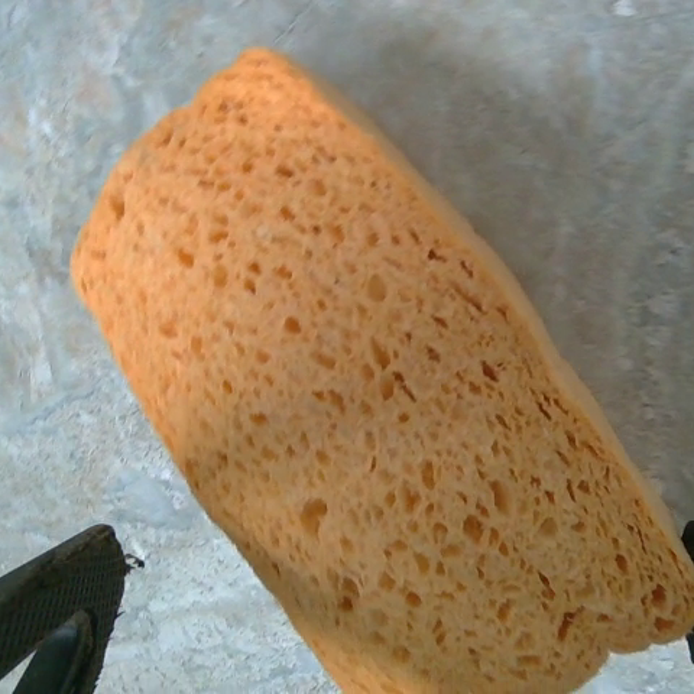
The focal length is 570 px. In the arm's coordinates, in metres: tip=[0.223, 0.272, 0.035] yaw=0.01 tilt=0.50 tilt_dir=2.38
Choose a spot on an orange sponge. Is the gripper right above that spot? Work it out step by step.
Orange sponge: pixel (379, 398)
Where the gripper would land: (399, 554)
Offset right in the image ≈ -0.001 m
Offset up in the image ≈ 0.028 m
Image right, in the arm's axes = (cos(yaw), sin(yaw)) = (cos(0.01), sin(0.01)) = (1.000, 0.010)
Image up, in the arm's axes = (-sin(yaw), cos(yaw)) = (-0.010, 1.000)
Move = offset right × image right + offset up × image up = -0.001 × (1.000, 0.010) + 0.028 × (-0.010, 1.000) = (-0.001, 0.028) m
New position = tip + move = (0.223, 0.272) + (-0.001, 0.028) = (0.222, 0.300) m
Length of the move = √((-0.001)² + 0.028²) = 0.028 m
Lined up (within 0.02 m)? 0.028 ≥ 0.02, so no
